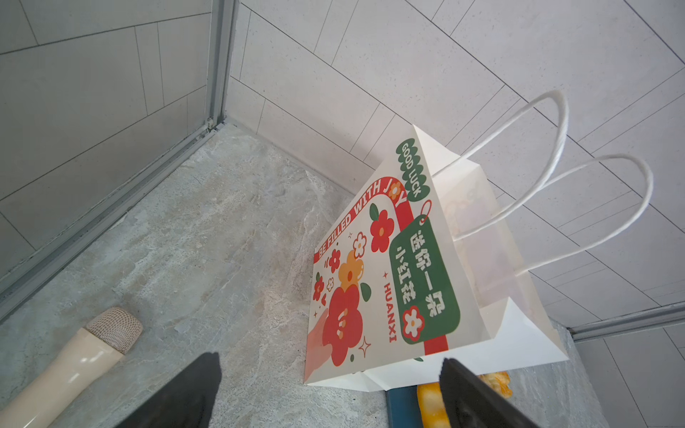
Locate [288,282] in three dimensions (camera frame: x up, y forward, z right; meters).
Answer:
(-0.084, 0.395, -0.069)

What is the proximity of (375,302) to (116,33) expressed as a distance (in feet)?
1.35

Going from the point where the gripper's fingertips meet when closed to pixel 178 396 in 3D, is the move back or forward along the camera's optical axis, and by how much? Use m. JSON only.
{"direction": "back", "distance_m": 0.027}

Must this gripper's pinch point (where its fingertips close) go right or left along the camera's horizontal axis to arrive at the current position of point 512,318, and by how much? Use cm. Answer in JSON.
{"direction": "right", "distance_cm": 12.3}

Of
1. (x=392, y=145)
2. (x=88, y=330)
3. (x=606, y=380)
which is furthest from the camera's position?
(x=606, y=380)

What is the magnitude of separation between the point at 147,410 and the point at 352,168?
554mm

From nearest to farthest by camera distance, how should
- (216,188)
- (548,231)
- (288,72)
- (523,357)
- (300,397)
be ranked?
1. (523,357)
2. (300,397)
3. (216,188)
4. (288,72)
5. (548,231)

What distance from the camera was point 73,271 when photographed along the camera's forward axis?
0.28 metres

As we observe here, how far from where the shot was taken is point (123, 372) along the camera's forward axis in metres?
0.26

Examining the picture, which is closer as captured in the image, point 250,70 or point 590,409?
point 250,70

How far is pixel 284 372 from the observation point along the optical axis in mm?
325

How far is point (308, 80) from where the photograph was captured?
0.47 m

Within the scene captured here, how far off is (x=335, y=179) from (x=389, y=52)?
275 millimetres

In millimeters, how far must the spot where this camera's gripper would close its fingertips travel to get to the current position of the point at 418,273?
122

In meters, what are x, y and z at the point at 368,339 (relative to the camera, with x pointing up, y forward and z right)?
(-0.098, 0.226, 0.035)

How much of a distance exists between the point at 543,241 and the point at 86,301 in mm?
866

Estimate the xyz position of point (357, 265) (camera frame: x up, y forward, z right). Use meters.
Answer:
(-0.043, 0.287, 0.032)

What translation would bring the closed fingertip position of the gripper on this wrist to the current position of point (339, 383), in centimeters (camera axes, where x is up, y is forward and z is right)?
(-14.7, 23.3, 1.3)

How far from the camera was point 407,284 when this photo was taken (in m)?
0.20

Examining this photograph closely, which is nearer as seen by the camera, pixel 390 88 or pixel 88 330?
pixel 88 330

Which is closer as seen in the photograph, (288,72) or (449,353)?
(449,353)

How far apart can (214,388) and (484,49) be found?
20.36 inches

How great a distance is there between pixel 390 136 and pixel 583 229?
0.48 m

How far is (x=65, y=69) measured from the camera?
0.25 meters

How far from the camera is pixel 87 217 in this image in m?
0.35

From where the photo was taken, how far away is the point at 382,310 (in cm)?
21.8

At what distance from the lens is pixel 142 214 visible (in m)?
0.35
